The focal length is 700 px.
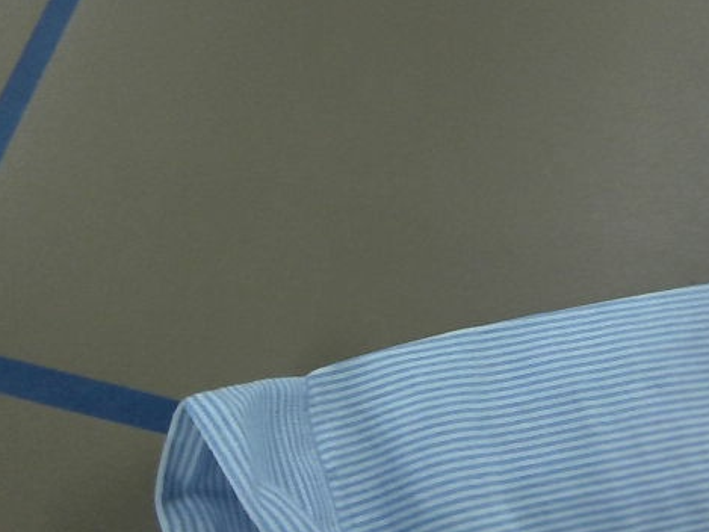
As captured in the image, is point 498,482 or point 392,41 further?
point 392,41

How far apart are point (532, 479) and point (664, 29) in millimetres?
187

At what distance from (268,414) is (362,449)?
0.028 m

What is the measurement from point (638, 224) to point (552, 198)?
3.1cm

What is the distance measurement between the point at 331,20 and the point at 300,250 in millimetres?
94

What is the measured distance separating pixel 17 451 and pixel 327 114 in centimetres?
14.3

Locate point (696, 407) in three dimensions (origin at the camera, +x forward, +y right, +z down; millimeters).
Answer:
(222, 103, 43)

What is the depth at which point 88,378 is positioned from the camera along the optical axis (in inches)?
7.78

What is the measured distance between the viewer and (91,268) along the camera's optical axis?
8.24 inches

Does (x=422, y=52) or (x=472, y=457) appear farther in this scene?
(x=422, y=52)

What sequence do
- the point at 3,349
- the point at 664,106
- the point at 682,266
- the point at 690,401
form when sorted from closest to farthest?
the point at 3,349 < the point at 690,401 < the point at 682,266 < the point at 664,106

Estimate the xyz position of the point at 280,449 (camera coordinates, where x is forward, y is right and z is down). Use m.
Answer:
(0.187, -0.020, 0.049)

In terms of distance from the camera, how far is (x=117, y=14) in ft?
0.804

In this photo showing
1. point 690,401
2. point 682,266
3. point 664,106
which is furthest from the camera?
point 664,106

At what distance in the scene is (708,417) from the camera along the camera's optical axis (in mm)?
221

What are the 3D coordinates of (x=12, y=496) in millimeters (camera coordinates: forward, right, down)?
(183, -90, 61)

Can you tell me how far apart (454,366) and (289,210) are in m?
0.071

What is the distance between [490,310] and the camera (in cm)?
22.5

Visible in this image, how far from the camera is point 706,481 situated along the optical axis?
8.39 inches

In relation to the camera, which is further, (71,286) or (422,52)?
(422,52)

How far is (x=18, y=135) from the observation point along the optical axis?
222mm

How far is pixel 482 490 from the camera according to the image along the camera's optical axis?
0.655 ft

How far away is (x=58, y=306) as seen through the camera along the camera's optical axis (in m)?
0.204
